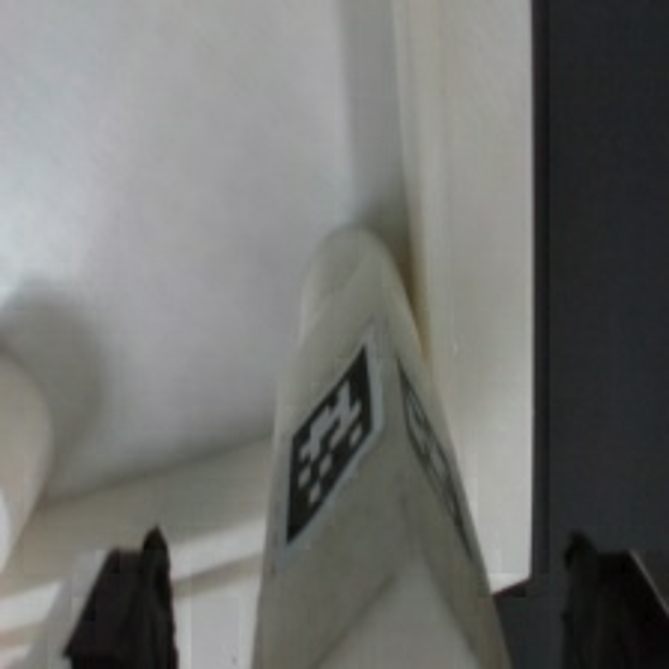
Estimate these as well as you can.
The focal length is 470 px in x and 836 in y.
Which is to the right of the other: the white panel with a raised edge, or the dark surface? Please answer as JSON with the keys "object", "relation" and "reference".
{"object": "dark surface", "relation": "to the right of", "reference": "white panel with a raised edge"}
Could you estimate how far the leg located at x=371, y=419 is from the camera?
0.083 meters
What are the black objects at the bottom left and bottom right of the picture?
They appear to be the fingers of the gripper.
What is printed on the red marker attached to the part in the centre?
The marker is not red; it is black and white, with a blocky pattern of squares.
